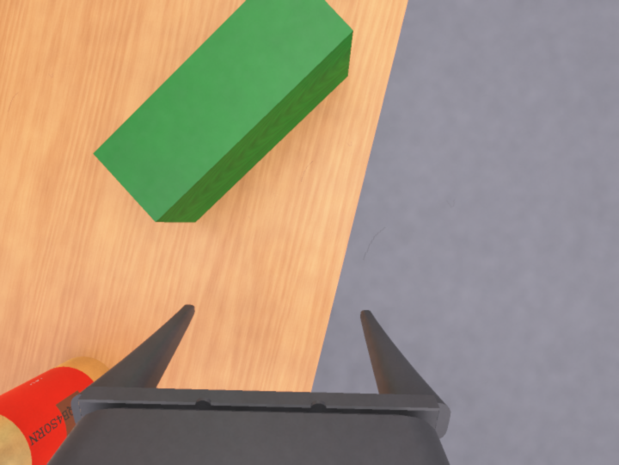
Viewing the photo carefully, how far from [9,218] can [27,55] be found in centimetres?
10.0

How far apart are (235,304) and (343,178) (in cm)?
9.7

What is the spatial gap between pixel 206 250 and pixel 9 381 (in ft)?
0.494

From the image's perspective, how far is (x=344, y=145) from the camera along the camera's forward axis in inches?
7.74

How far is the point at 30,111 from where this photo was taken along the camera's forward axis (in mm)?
208

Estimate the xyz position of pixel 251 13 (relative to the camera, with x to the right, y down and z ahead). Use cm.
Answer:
(-2.6, -9.7, 15.2)

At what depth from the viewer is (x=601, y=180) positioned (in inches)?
7.43

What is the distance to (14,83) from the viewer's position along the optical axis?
208mm

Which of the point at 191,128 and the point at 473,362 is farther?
the point at 473,362

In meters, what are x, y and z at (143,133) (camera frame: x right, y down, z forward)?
(-0.076, -0.045, 0.156)

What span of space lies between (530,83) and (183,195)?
19.5cm

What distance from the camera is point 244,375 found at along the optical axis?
8.02 inches

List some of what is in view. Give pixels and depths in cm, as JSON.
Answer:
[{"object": "bottle", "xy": [43, 412], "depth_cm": 16.1}, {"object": "block", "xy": [228, 106], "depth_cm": 15.3}]

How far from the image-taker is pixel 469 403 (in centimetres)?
19.6

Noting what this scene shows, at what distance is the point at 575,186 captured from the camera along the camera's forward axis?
0.190m

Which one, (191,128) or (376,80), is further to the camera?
(376,80)

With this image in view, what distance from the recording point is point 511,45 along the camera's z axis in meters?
0.190
